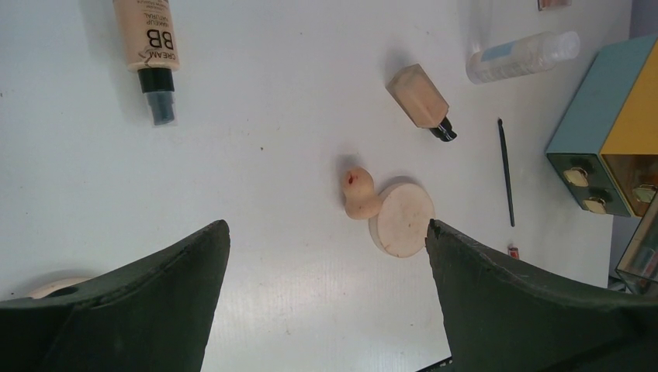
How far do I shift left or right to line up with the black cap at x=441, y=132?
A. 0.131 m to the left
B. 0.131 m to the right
B.
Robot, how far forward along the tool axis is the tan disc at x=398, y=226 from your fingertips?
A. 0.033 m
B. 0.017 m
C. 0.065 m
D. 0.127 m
D.
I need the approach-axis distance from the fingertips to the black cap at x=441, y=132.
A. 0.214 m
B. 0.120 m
A.
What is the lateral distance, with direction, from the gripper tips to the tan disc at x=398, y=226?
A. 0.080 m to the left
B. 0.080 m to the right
B.
